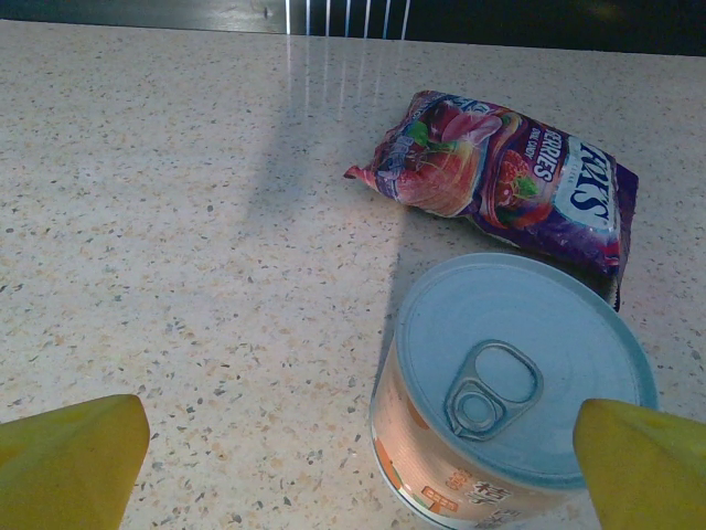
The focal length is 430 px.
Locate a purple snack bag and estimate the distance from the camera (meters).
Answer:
(507, 177), 0.223 meters

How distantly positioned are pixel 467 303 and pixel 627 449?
0.213 ft

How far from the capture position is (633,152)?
317 millimetres

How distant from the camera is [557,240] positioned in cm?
20.7

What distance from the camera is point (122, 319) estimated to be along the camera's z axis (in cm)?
19.0

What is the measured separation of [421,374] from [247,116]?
0.252m

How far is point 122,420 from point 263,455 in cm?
8.3

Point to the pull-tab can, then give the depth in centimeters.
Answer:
(513, 375), 12.0 centimeters

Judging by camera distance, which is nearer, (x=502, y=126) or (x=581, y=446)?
(x=581, y=446)

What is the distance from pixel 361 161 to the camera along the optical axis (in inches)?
11.07

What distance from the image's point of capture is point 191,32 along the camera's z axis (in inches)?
15.47

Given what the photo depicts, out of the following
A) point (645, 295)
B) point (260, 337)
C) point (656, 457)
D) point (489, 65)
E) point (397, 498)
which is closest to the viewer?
point (656, 457)

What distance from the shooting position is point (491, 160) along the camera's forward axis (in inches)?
9.01

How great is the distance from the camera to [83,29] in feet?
1.243

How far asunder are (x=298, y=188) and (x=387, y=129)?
92mm

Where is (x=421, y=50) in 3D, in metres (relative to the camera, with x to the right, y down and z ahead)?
(0.066, -0.203, 0.406)

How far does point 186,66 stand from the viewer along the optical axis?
349mm

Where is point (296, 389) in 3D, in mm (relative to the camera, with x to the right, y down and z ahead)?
(-23, 51, 176)

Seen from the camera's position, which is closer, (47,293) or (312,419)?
(312,419)
